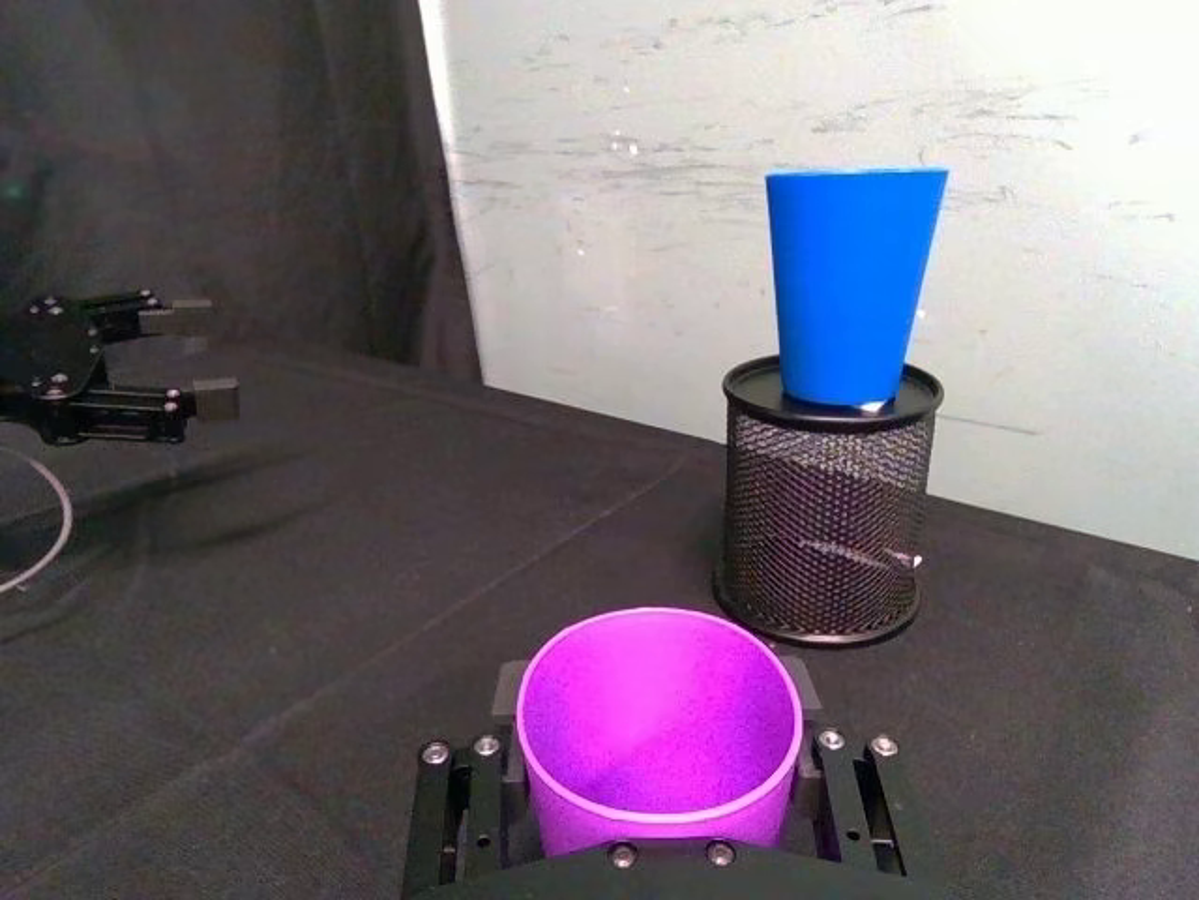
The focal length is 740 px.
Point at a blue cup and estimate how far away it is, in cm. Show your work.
Pixel: (853, 285)
Edges: (774, 288), (922, 288)
Apparent size = 922 - 774 = 148 px
Physical size ~ 5.1 cm
Depth = focal length * physical size / apparent size = 740 * 5.1 / 148 = 25.5 cm
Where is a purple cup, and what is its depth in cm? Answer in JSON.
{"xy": [660, 728], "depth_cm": 16.8}
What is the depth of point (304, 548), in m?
0.388
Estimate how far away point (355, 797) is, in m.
0.233
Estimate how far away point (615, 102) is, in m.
0.789
